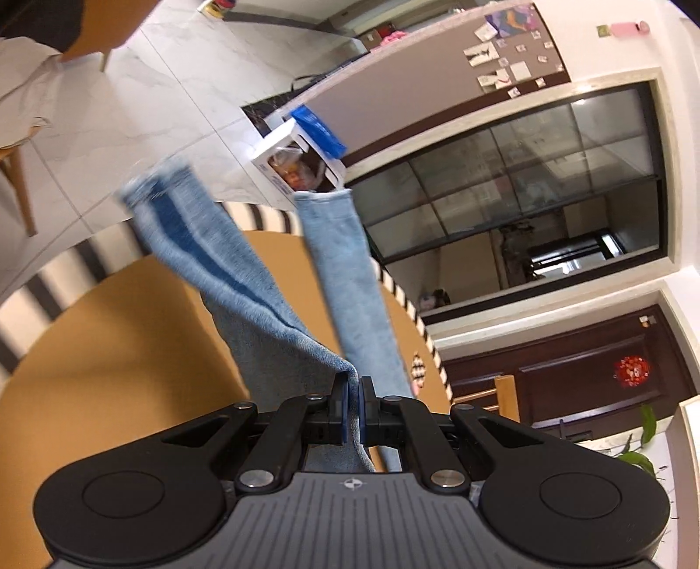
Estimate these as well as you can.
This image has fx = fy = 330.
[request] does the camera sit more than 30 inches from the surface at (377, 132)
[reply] Yes.
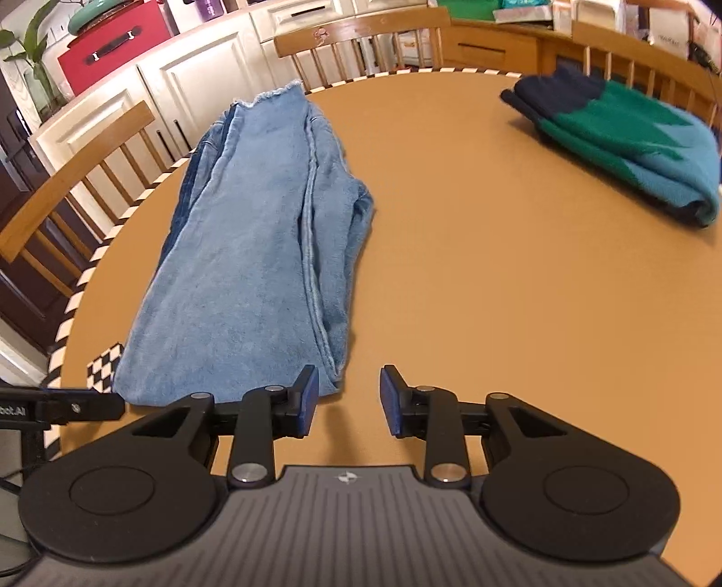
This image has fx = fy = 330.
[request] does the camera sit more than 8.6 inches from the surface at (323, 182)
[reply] Yes.
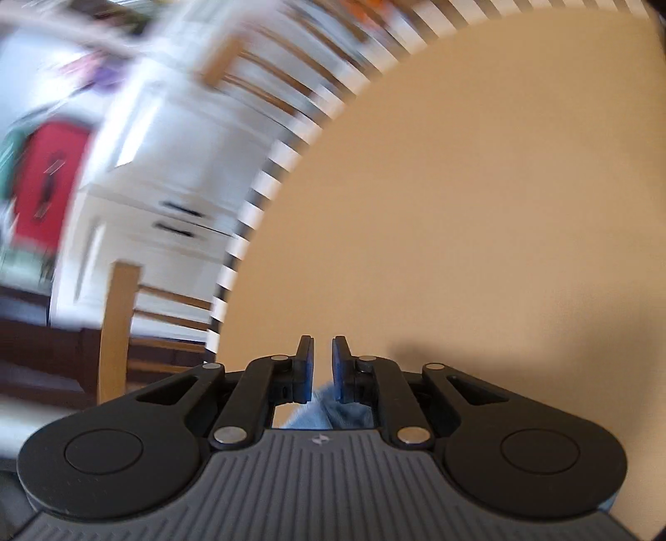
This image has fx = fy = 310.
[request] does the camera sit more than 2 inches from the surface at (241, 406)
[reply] Yes.
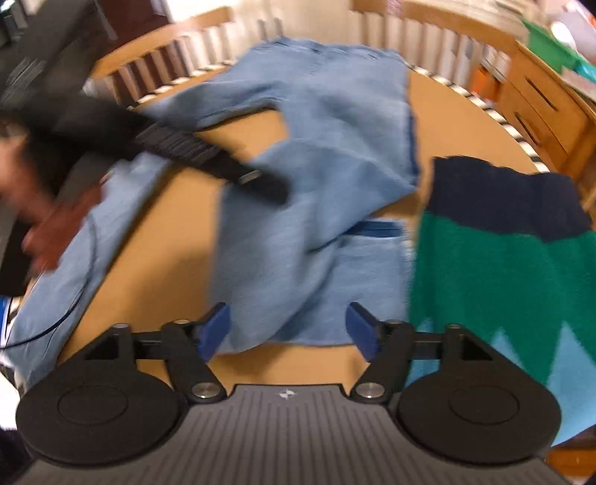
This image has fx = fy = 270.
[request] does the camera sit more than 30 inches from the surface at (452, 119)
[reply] No.
